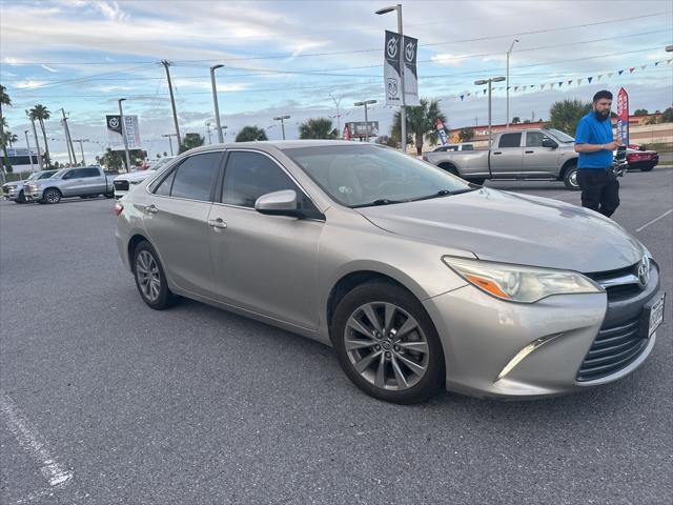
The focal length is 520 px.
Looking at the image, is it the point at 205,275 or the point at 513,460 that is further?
the point at 205,275

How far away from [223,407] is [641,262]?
8.43 feet

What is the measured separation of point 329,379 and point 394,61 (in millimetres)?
16273

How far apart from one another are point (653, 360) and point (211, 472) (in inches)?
114

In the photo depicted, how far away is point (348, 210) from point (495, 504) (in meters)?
1.78

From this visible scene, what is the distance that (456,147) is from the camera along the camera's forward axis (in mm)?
19594

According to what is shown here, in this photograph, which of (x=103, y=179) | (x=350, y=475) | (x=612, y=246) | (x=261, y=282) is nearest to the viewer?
(x=350, y=475)

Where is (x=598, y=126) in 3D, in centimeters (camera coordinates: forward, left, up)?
(596, -300, 144)

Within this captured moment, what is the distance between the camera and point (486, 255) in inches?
103

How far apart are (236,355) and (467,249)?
6.76 ft

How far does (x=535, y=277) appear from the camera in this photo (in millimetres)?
2545

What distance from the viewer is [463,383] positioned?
8.82 feet

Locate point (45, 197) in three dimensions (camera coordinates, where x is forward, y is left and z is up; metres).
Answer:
(24.23, 13.51, 2.57)

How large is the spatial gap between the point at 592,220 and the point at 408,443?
1.83m

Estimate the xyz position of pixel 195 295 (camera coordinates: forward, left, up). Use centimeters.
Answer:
(445, 121, -36)

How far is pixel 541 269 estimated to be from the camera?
255 centimetres

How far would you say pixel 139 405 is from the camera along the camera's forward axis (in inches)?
127

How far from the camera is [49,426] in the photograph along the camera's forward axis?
3.03 meters

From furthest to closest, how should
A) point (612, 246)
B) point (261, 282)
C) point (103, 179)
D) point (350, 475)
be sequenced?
point (103, 179), point (261, 282), point (612, 246), point (350, 475)

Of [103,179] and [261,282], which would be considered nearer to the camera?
[261,282]

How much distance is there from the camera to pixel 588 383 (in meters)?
2.57

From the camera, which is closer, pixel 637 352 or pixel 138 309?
pixel 637 352

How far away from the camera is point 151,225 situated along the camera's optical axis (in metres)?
4.76
